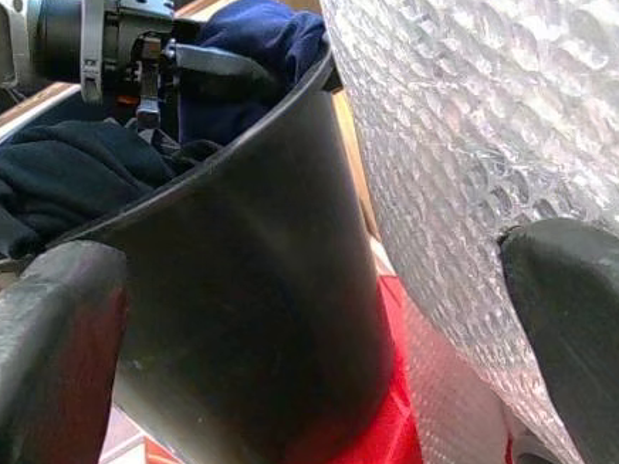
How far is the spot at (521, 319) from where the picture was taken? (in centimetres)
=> ~9.7 centimeters
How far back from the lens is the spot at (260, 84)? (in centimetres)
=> ~33.2 centimeters
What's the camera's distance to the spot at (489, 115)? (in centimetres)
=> ~12.0 centimeters
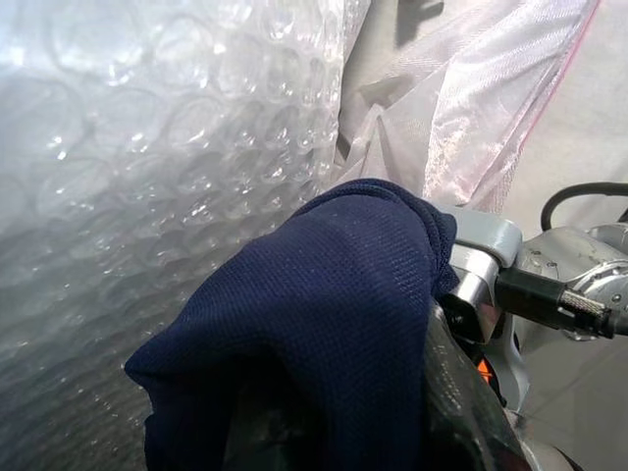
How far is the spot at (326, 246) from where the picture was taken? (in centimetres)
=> ~6.4 centimeters
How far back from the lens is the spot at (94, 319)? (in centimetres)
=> ~9.8 centimeters
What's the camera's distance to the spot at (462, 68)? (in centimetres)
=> ~33.2 centimeters
